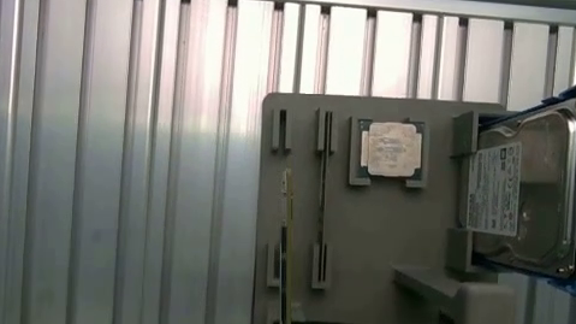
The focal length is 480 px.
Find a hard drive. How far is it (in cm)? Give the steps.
Position in the image: (538, 204)
Endpoints: (534, 273), (544, 106)
Size in pixels = sqrt((544 - 534)^2 + (273 - 106)^2) = 167 px
True size ≈ 10.2 cm
Depth = focal length * true size / size in pixels = 480 * 10.2 / 167 = 29.3 cm
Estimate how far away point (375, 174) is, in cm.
38.4
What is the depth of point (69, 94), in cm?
40.1
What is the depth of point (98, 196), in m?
0.40
